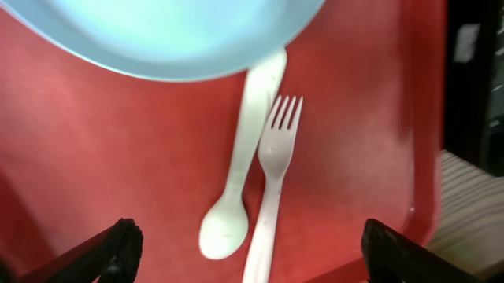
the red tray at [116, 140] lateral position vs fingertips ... Left 8.0 centimeters
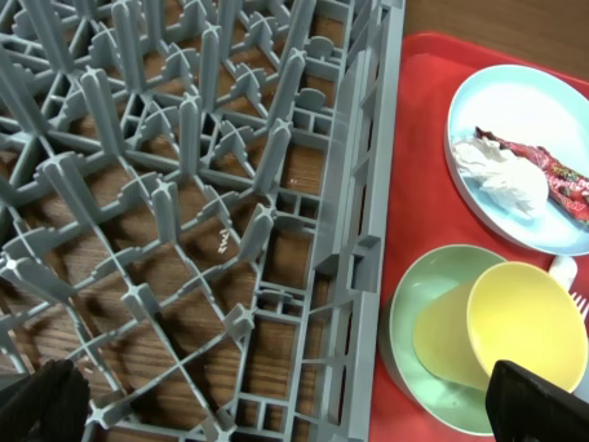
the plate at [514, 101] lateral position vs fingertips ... Right 21.5 centimeters
